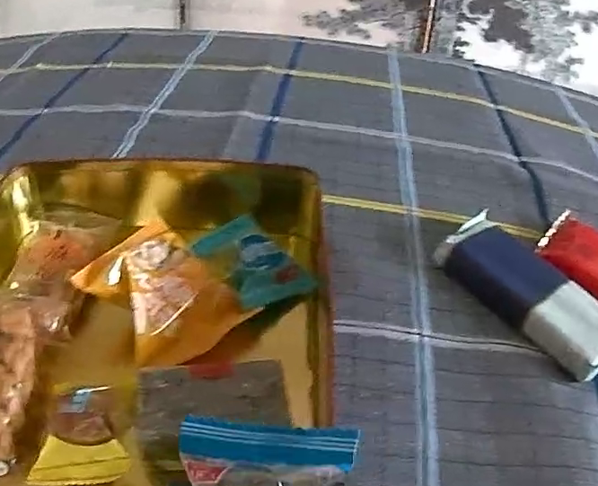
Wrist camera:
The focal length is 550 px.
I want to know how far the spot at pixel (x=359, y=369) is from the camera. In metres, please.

0.255

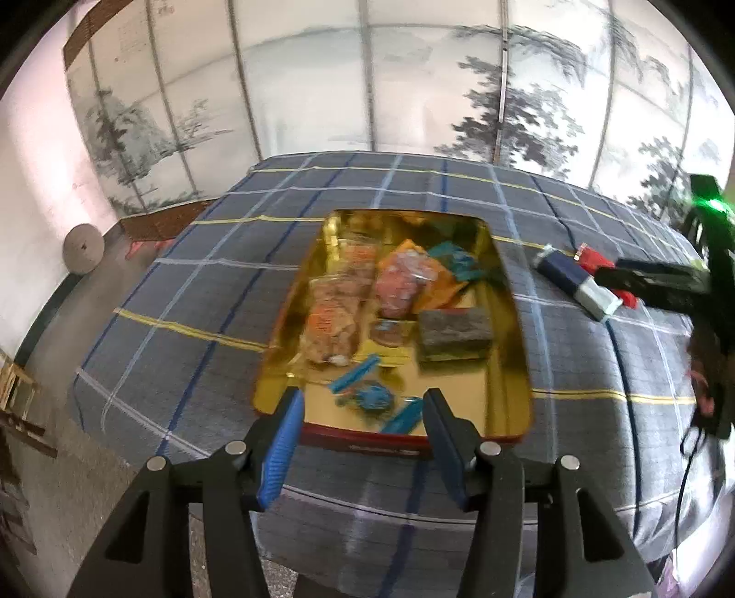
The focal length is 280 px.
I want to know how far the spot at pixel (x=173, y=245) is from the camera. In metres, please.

0.391

